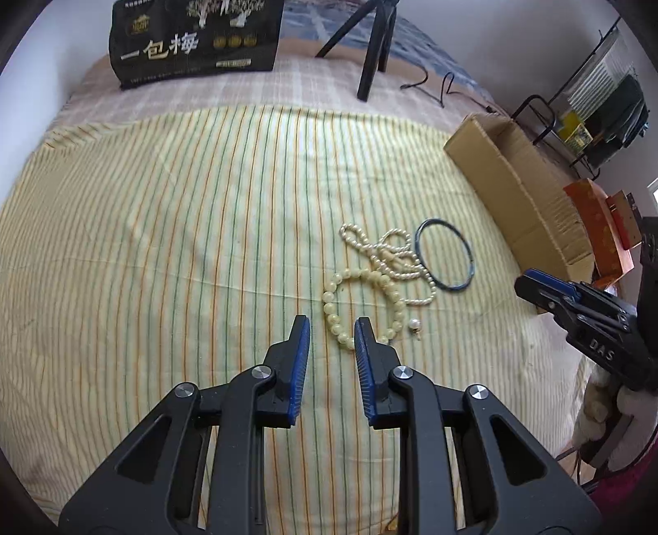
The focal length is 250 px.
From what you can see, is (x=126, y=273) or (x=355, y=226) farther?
(x=355, y=226)

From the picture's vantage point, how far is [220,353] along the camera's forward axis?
0.459ft

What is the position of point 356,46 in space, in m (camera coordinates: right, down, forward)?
(0.061, -0.488, 0.424)

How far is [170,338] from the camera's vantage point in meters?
0.13

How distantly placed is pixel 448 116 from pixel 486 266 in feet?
0.90

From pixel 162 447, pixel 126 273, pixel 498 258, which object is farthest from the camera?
pixel 498 258

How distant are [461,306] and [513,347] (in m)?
0.09

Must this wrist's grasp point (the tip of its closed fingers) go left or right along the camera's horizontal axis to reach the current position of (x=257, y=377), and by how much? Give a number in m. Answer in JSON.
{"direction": "left", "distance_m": 0.023}

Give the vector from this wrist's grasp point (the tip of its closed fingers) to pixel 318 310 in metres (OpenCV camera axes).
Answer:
(-0.008, -0.001, 0.037)

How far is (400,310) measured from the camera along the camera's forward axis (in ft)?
0.58

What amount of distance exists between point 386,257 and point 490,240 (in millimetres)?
141

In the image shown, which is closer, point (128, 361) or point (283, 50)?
point (128, 361)

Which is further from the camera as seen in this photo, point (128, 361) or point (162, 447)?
point (128, 361)

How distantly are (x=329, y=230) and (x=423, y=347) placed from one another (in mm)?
115

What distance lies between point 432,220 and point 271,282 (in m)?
0.16

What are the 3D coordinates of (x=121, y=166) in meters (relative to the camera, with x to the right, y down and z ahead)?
(-0.190, -0.085, 0.160)

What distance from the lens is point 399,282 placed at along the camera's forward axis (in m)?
0.19

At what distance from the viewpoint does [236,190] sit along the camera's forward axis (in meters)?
0.18

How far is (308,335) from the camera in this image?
108mm

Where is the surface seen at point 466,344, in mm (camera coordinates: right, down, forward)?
(117, 73, 187)

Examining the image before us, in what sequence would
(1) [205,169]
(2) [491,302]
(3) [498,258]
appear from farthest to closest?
(3) [498,258] > (2) [491,302] > (1) [205,169]

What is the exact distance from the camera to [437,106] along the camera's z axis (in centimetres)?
34.4

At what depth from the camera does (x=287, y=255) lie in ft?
0.58

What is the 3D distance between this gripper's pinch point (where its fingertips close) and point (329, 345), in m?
0.04

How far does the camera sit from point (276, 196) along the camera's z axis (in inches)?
7.55

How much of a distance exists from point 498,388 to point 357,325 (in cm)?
18.8

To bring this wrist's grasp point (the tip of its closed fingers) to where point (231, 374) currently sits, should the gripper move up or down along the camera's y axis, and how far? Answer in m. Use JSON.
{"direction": "down", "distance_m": 0.036}
